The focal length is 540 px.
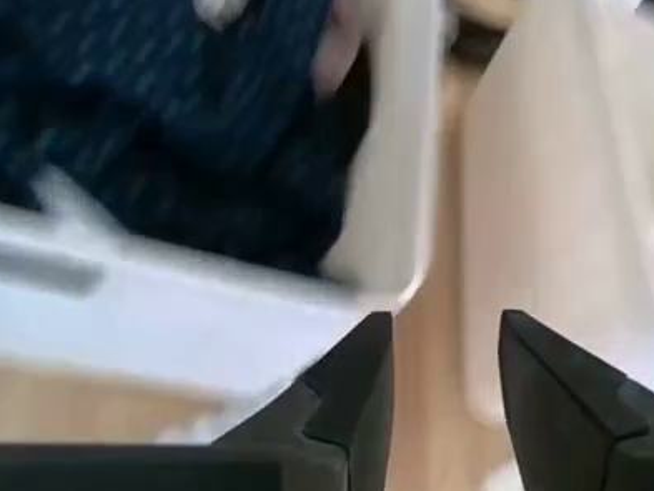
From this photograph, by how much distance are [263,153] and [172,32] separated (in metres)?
0.070

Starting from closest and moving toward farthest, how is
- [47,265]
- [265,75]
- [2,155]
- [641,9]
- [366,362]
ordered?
[366,362], [47,265], [2,155], [265,75], [641,9]

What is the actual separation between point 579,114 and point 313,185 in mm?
172

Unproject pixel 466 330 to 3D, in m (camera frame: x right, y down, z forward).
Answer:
(0.115, 0.069, 0.431)

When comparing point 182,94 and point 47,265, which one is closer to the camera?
point 47,265

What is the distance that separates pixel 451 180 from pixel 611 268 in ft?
0.894

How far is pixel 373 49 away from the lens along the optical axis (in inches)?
13.58

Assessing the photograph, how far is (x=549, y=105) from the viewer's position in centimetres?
36.5

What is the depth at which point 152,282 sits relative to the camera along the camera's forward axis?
6.83 inches

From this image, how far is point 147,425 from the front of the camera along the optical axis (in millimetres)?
343

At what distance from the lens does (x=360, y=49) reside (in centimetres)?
35.0

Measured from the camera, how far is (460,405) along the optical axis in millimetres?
408

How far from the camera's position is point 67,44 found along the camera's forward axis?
0.239m

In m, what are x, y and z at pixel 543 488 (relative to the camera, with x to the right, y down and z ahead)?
(0.032, 0.036, 0.077)

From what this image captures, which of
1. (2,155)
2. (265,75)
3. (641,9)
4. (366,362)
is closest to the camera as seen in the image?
(366,362)

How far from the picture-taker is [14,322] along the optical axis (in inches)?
9.31

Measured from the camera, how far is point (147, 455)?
38mm

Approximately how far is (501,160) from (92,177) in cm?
30.9

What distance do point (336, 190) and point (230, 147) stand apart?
0.067m

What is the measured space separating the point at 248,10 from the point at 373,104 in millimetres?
92

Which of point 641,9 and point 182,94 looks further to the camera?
point 641,9

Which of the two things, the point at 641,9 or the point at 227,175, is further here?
the point at 641,9

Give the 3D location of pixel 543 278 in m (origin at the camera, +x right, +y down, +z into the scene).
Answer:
(0.137, 0.021, 0.327)
